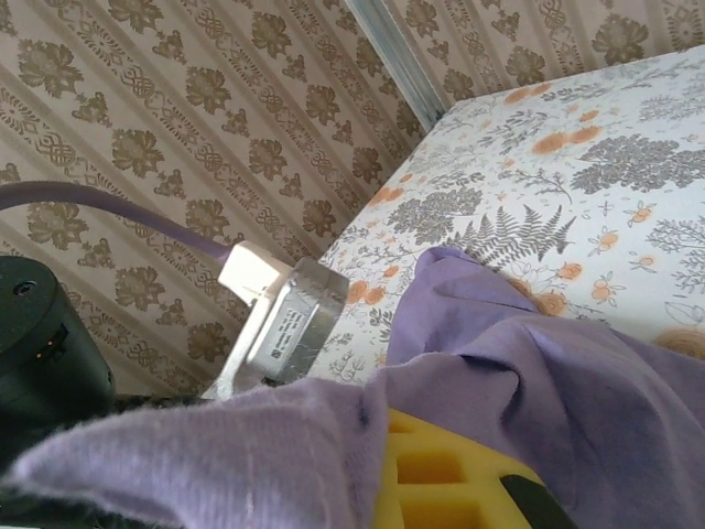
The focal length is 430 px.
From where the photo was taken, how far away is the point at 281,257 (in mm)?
743

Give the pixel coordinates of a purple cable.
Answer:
(123, 208)

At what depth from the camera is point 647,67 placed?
513 millimetres

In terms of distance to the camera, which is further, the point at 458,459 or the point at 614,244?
the point at 614,244

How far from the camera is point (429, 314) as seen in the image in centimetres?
36.9

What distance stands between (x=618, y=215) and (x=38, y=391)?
1.415ft

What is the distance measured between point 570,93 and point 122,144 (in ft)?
2.023

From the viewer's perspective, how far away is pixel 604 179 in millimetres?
429

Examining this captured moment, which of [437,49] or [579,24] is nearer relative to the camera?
[579,24]

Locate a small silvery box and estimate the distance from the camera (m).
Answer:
(281,325), 0.158 m

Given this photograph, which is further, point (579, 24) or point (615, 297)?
point (579, 24)

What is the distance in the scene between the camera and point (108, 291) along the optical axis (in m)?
0.601

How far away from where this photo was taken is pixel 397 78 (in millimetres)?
815

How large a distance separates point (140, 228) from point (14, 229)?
0.472 ft

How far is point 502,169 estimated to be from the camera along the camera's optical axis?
0.553 metres

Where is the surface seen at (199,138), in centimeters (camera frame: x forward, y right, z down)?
(64.2, -23.4, -18.9)

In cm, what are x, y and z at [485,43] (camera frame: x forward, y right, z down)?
(68.3, 20.7, -35.3)

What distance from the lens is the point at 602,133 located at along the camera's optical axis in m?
0.480

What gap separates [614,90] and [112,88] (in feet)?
2.118
